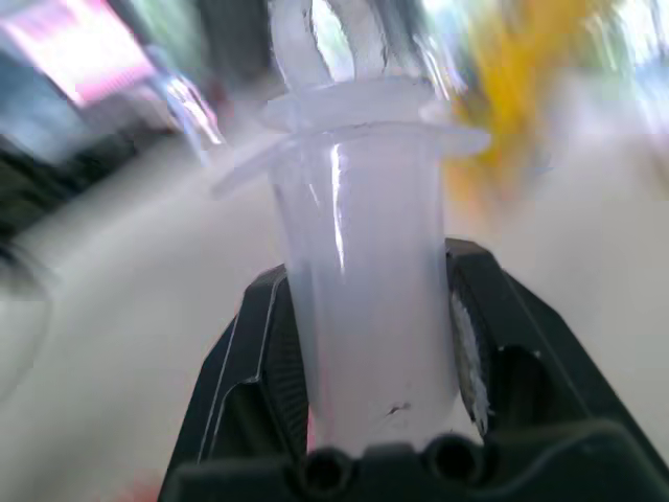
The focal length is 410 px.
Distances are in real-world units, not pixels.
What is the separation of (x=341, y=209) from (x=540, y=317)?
3.7cm

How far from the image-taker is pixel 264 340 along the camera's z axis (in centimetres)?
6.7

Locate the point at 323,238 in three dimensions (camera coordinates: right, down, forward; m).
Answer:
(-0.001, -0.002, 0.076)

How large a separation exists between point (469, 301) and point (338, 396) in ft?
0.101

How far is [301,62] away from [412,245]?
41 millimetres

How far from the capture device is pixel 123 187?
0.749m

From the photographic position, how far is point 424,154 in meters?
0.078

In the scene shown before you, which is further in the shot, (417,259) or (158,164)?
(158,164)

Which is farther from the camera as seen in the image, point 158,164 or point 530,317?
point 158,164

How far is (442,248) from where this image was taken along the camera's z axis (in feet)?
0.264

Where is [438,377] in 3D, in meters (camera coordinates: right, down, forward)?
(0.021, 0.024, 0.079)

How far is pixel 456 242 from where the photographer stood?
85 millimetres

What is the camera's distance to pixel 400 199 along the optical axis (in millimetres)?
75

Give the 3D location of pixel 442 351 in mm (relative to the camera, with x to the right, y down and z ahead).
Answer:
(22, 20, 80)

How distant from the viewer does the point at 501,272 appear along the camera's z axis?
0.073 m

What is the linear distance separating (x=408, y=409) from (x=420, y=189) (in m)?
0.041

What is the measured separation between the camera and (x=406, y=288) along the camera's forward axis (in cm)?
7.6

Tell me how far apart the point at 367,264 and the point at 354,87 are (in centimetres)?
3.3

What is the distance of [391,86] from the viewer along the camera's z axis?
7.8 cm
